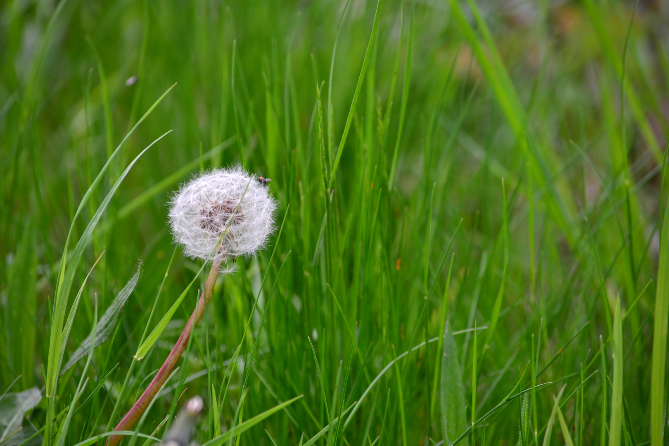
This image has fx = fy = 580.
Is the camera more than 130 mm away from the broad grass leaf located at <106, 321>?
Yes
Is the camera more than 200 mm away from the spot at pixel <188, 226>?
Yes
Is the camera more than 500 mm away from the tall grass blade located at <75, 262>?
No
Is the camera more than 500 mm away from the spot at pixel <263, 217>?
No
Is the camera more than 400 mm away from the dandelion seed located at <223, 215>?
No
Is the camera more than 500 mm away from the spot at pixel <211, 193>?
No
